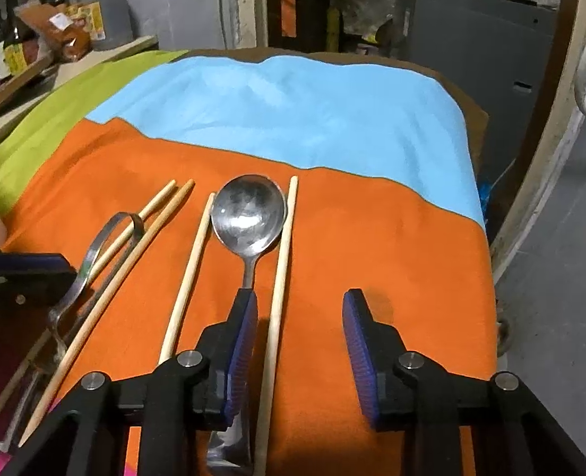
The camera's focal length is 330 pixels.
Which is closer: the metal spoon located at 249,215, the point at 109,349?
point at 109,349

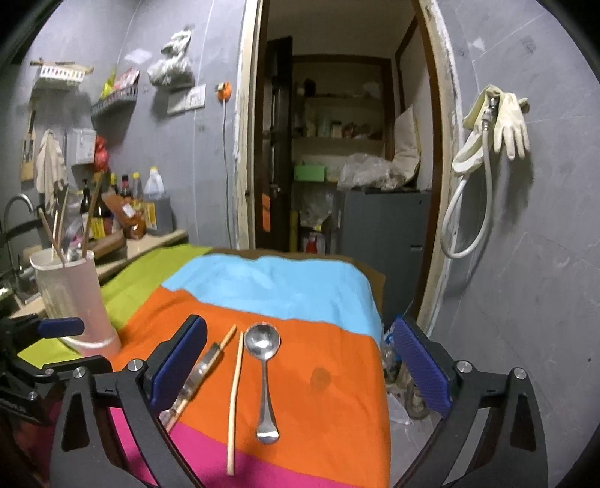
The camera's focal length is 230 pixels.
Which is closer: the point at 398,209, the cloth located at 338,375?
cloth located at 338,375

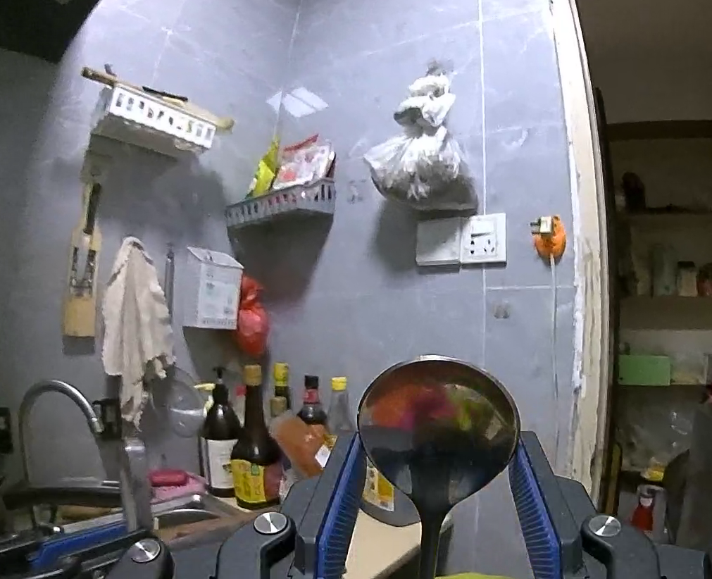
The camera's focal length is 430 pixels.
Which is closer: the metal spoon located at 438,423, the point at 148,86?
metal spoon located at 438,423

